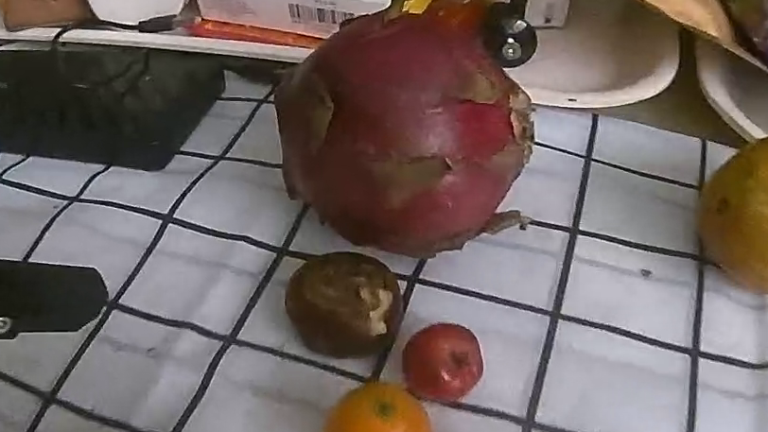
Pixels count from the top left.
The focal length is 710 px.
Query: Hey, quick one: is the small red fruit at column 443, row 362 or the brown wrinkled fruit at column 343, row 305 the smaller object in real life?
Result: the small red fruit
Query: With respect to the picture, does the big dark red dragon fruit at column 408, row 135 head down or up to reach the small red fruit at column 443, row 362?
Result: down
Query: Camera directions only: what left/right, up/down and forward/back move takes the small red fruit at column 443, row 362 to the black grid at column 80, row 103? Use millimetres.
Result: 155 mm to the left, 103 mm up and 97 mm forward
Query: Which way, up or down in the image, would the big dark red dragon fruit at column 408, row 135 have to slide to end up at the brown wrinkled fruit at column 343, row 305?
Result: down
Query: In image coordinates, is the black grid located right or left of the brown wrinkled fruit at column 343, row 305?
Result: left
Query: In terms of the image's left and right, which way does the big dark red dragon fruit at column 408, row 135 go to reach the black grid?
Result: left
